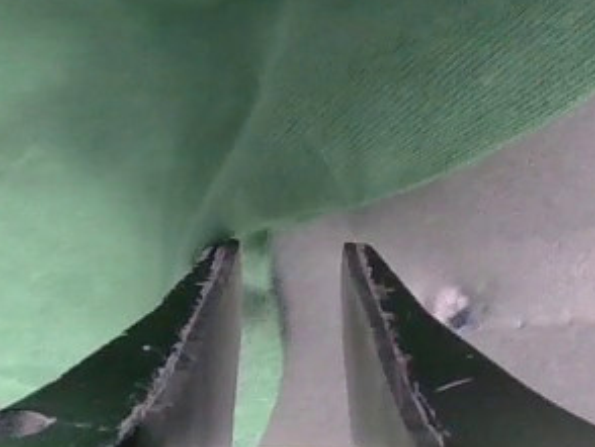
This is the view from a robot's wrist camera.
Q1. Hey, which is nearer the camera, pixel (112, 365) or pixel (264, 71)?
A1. pixel (112, 365)

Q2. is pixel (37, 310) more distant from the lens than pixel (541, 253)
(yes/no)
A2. yes

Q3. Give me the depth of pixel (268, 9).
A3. about 133 millimeters

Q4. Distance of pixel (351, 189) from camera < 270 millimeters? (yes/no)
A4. yes

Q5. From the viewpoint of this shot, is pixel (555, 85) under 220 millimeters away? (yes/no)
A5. yes

